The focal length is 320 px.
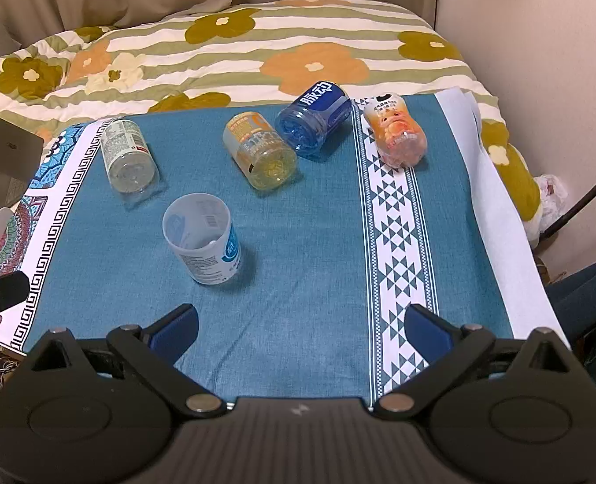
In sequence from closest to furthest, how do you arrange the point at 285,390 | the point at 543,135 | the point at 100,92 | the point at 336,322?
the point at 285,390 < the point at 336,322 < the point at 543,135 < the point at 100,92

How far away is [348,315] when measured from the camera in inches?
11.91

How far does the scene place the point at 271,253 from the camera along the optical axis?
1.114ft

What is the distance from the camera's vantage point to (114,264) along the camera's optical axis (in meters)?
0.341

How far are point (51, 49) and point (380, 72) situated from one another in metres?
1.463

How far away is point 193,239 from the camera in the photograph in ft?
1.009

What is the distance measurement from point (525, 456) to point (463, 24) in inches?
54.59

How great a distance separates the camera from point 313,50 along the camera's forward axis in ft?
2.813

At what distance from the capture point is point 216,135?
17.11 inches

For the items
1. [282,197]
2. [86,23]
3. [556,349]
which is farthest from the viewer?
[86,23]

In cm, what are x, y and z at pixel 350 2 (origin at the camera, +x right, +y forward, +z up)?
(21.8, 107.4, 97.8)

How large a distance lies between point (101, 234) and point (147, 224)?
0.222 feet

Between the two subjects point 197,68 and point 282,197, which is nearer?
point 282,197

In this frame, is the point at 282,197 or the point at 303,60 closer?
the point at 282,197

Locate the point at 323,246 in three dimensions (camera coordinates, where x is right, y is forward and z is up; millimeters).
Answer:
(26, 340, -5)

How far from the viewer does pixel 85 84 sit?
899 mm

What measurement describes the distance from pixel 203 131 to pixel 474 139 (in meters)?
0.368

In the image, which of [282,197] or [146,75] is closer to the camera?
[282,197]

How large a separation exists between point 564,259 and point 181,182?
0.921 meters

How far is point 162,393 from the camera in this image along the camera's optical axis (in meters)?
0.059

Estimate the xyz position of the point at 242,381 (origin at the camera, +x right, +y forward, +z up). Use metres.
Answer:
(-0.049, 0.275, -0.126)

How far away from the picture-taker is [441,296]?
0.304 m

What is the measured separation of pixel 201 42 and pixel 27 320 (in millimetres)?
1004
